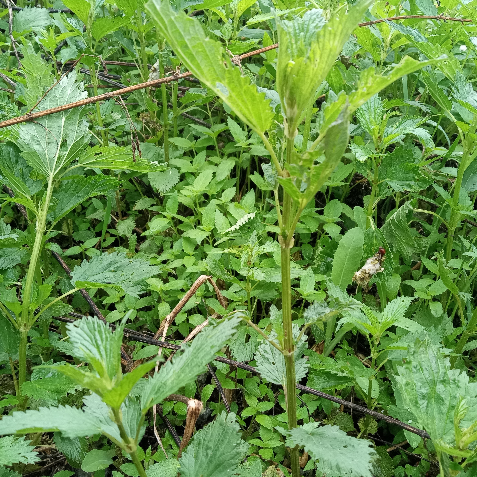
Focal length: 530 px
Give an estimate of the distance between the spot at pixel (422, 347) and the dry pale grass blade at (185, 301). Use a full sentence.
Measured in 3D, the distance from the spot at pixel (422, 347) to the dry pale grass blade at (185, 301) is 23.9 centimeters.
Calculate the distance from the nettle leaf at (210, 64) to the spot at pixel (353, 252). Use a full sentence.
The straight-line distance between the nettle leaf at (210, 64) and the spot at pixel (353, 252) is 26.7 centimeters.
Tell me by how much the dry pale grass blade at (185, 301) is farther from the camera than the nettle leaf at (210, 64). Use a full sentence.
The dry pale grass blade at (185, 301) is more remote from the camera than the nettle leaf at (210, 64) by 24.1 centimeters.
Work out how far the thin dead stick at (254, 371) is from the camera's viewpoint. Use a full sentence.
The thin dead stick at (254, 371) appears at a camera distance of 46.3 centimeters.
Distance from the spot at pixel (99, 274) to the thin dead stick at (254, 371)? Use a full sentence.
The Euclidean distance from the thin dead stick at (254, 371) to the spot at pixel (99, 274) measures 15.8 centimeters.
